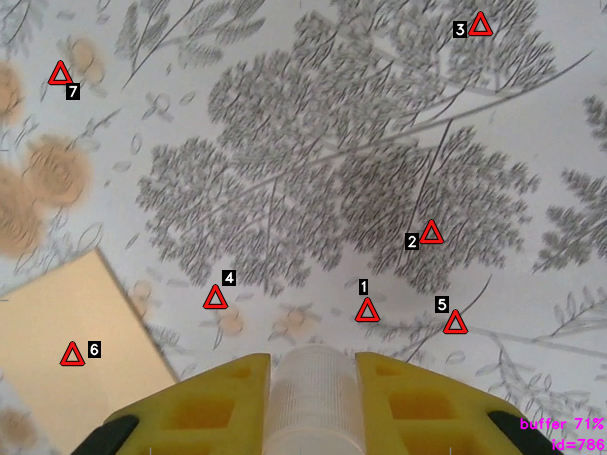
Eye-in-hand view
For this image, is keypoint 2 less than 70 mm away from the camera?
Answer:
no
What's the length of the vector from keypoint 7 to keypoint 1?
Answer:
Best guess: 151 mm.
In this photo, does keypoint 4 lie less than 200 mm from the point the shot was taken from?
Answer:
yes
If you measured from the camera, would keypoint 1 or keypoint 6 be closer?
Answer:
Looks like keypoint 1.
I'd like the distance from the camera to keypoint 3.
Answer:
I'd estimate 108 mm.
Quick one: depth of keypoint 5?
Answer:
Roughly 138 mm.
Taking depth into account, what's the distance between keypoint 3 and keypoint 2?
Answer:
roughly 65 mm
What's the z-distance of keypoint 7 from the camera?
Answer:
Somewhere near 148 mm.
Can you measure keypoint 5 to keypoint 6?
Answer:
I get 186 mm.
